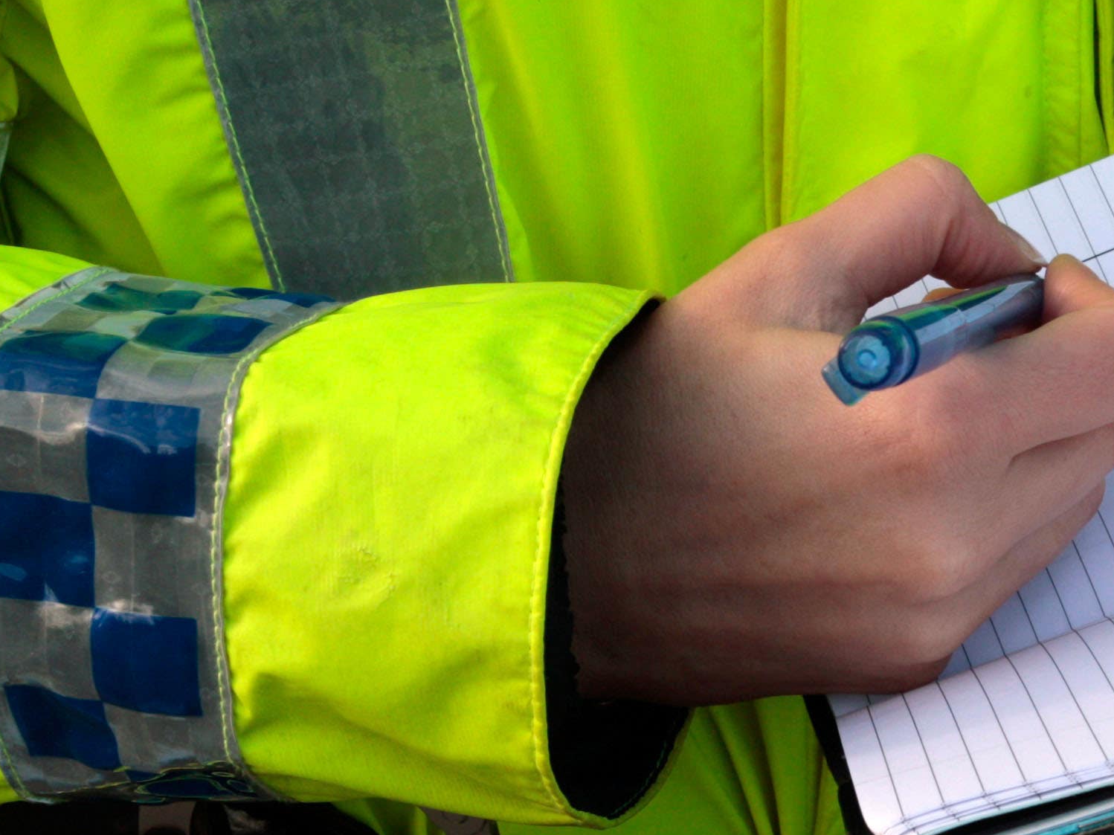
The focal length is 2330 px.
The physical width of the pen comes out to 0.011 m.
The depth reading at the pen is 0.404 m.
